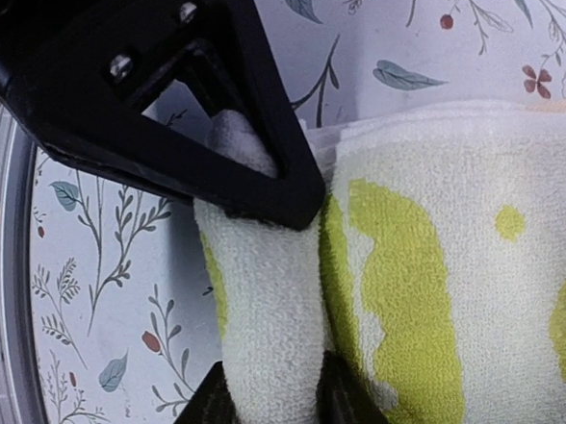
depth at the spot at pixel [402, 322]: 0.081 metres
the spot at pixel [265, 402] camera depth: 0.075 metres
the spot at pixel [511, 177] depth from viewpoint: 0.078 metres
the spot at pixel [62, 377] observed depth: 0.140 metres
